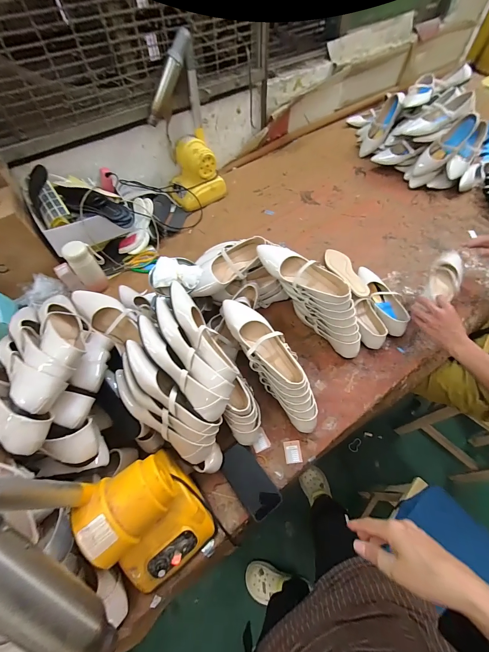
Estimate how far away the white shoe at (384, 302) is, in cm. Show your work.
Edge pixels: (363, 266), (401, 336)
Actual span across the view ~ 25.2 cm
Apparent span = sqrt((401 - 363)**2 + (336 - 266)**2) = 80 px
Focal length ~ 280 px
Depth = focal length * actual span / apparent span = 280 * 25.2 / 80 = 88.2 cm
